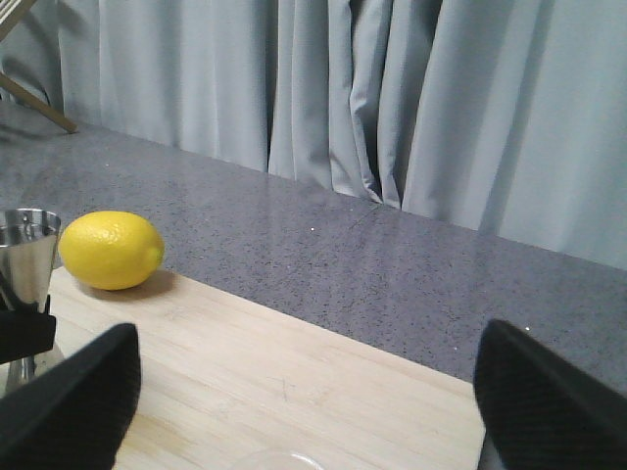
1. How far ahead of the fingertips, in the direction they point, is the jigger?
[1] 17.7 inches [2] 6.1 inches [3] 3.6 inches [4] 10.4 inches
[2] 6.1 inches
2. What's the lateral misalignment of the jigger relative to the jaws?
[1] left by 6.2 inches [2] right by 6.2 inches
[1] left by 6.2 inches
